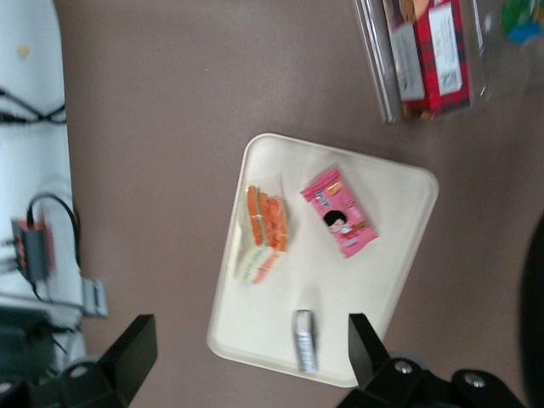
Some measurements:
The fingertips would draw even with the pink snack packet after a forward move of 0.28 m.
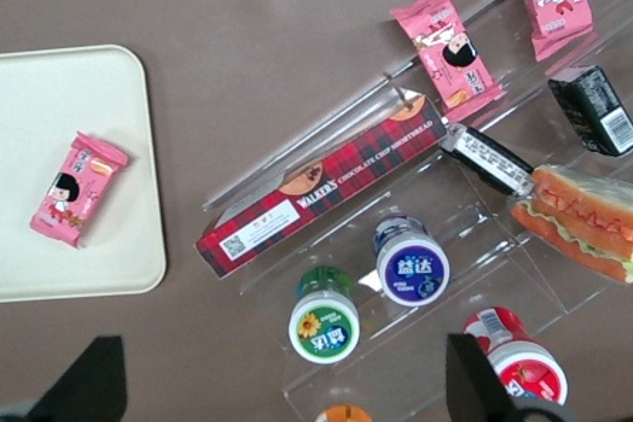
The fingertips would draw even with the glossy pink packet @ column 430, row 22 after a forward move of 0.36 m.
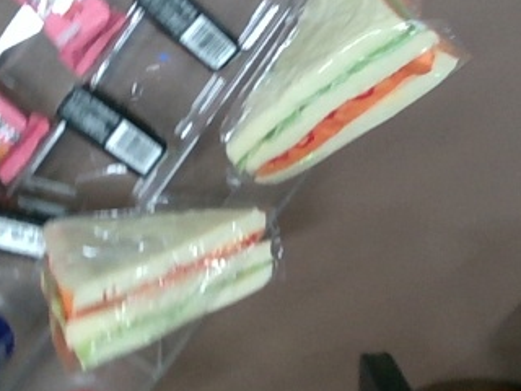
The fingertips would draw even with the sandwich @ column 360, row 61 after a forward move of 0.17 m.
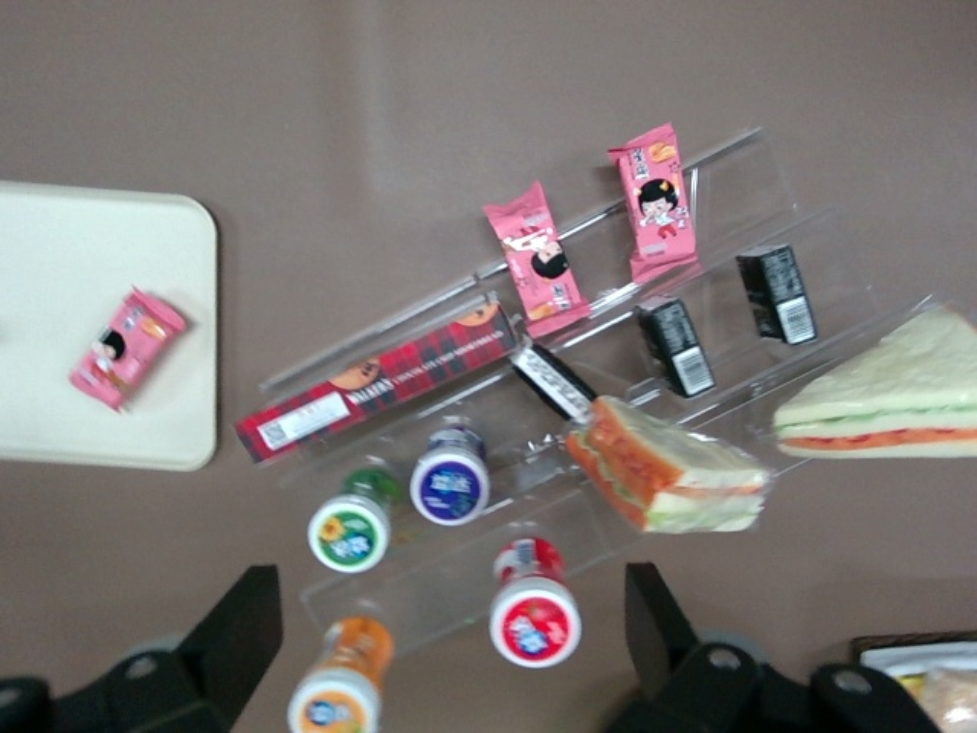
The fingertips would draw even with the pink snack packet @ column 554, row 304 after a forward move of 0.36 m.
